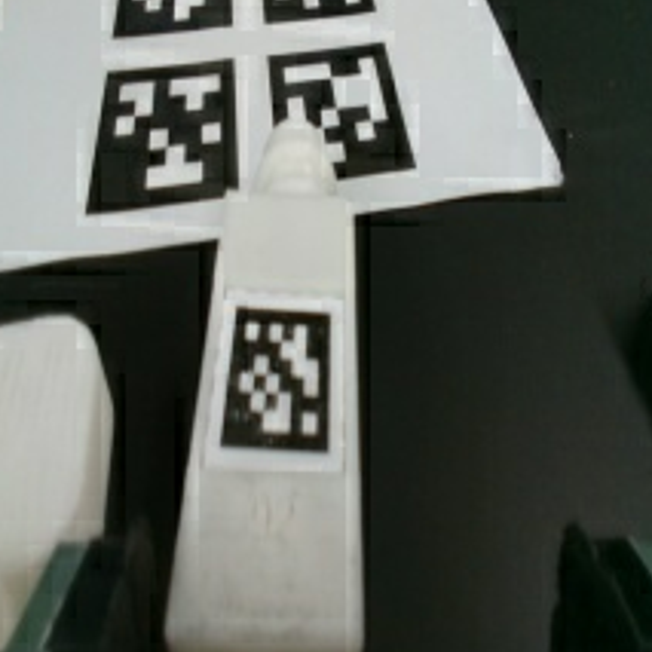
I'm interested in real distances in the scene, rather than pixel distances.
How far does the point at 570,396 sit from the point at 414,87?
89mm

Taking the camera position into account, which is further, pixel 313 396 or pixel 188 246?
pixel 188 246

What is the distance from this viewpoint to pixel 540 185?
6.50 inches

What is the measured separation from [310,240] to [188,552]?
1.87 inches

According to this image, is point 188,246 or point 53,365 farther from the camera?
point 188,246

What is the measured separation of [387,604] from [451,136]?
104 mm

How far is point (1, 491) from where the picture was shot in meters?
0.09

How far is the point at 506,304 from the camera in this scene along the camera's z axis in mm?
143

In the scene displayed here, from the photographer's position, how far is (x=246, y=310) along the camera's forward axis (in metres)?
0.10

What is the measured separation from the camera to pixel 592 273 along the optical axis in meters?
0.15

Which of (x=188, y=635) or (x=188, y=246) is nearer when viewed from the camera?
(x=188, y=635)

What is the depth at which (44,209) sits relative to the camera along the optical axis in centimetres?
15.5

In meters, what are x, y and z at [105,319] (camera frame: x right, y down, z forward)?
(-0.062, -0.001, 0.137)

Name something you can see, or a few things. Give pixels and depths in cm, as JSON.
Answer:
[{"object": "counter", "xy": [561, 381], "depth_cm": 13.3}, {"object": "marker board", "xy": [41, 197], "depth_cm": 15.7}, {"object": "chair leg", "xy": [277, 411], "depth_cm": 9.1}]

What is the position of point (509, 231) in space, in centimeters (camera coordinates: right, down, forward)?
(5.9, -1.7, 15.6)

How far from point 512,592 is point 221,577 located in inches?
2.66

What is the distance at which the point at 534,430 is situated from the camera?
126mm

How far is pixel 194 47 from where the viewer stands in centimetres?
19.4
